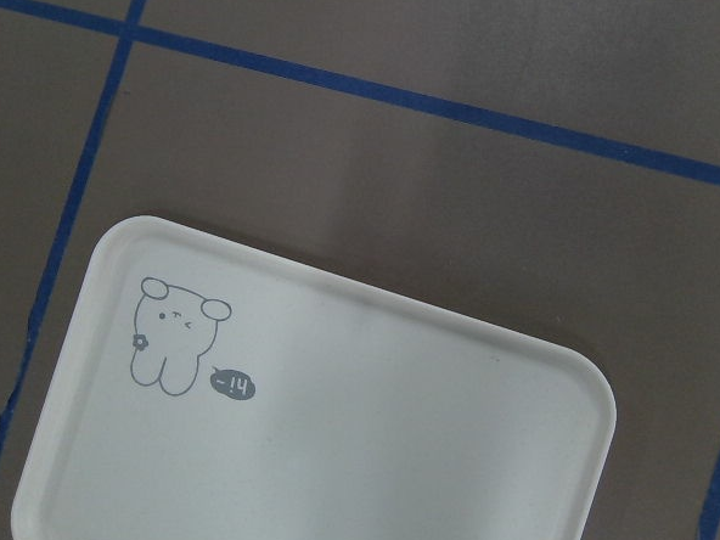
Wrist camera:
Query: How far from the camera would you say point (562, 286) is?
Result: ~12.1 in.
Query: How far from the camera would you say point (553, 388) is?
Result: ~11.9 in.
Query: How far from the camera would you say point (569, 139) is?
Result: ~12.3 in.
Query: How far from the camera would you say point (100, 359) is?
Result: ~13.5 in.
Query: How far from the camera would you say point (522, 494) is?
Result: ~11.9 in.
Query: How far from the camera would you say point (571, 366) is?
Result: ~11.8 in.
